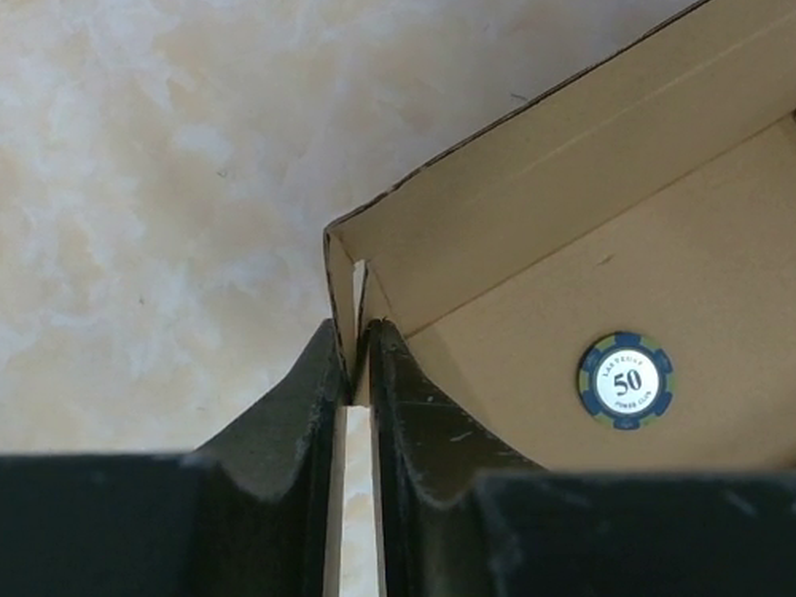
(1) Suppose I mirror this picture across its horizontal axis. Would the plain brown corrugated-cardboard box at (x=682, y=206) then appear on the left or right?
Solution: right
(2) If I push the plain brown corrugated-cardboard box at (x=682, y=206) from its right side, will it move toward the centre or away from the centre of the photo?
Solution: toward the centre
(3) Placing a thin print of this photo face down on a lightbox and looking down through the paper, which side would the poker chip at (x=626, y=376) appear on: right or left?
Solution: left
